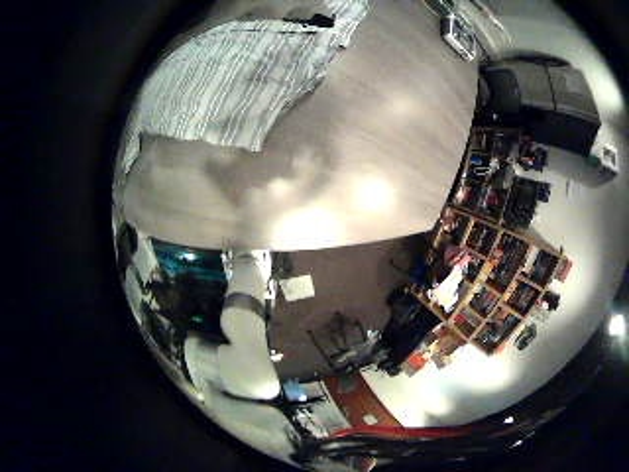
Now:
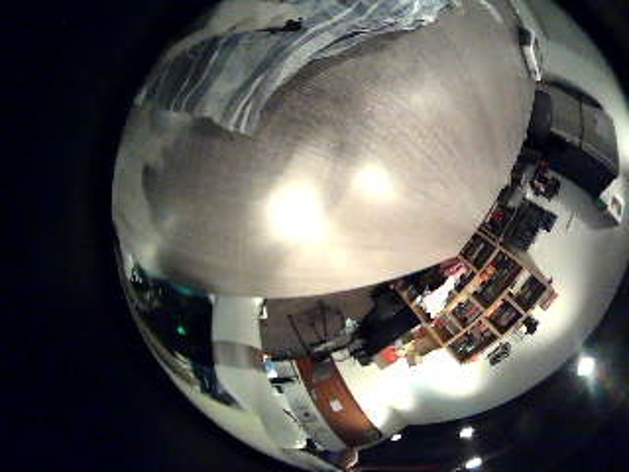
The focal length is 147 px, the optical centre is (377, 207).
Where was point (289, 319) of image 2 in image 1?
[310, 335]
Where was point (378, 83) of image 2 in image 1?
[310, 118]
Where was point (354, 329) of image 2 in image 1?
[377, 340]
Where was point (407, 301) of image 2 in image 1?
[423, 301]
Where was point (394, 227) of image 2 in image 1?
[344, 194]
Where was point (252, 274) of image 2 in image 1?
[260, 228]
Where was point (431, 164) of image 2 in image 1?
[357, 150]
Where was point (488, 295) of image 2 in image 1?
[503, 280]
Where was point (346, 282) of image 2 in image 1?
[322, 239]
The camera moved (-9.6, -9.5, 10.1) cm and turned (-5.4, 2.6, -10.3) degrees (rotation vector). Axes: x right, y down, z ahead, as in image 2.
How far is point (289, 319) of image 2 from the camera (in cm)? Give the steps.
In image 1: (310, 335)
Lens distortion: too large to triangulate
Estimated depth ~ 135.6 cm
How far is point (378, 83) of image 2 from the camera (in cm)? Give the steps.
In image 1: (310, 118)
Lens distortion: too large to triangulate
Estimated depth ~ 9.7 cm
